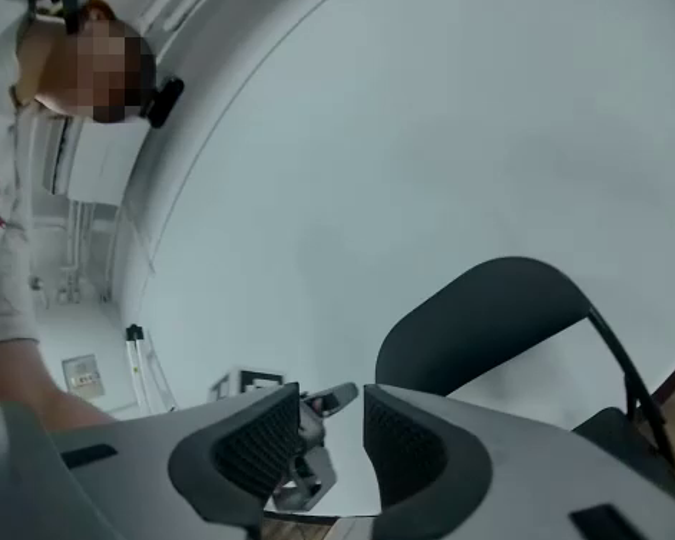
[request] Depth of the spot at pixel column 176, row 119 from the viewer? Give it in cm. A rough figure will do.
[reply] 114 cm.
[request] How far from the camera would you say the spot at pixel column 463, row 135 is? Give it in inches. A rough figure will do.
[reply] 19 in.
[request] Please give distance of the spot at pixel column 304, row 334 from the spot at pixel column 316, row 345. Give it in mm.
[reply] 56 mm.
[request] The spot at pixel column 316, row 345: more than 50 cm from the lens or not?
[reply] Yep.
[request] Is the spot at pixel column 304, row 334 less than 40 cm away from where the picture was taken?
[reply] Nope.
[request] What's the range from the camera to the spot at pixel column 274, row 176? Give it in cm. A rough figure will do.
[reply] 75 cm.
